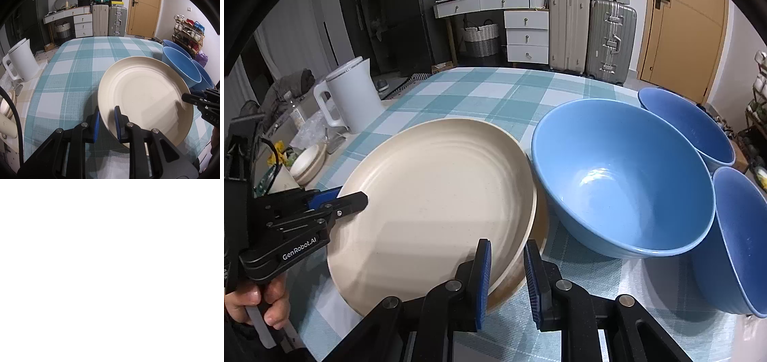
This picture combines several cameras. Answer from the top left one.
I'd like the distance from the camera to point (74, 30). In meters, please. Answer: Roughly 1.63 m from the viewpoint.
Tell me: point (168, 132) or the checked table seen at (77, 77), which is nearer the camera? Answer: Going with point (168, 132).
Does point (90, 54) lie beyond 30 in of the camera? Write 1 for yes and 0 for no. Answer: 0
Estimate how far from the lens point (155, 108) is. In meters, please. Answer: Somewhere near 0.17 m.
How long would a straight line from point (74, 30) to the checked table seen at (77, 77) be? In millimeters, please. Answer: Roughly 2031 mm in a straight line.
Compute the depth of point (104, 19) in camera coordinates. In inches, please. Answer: 58 in.
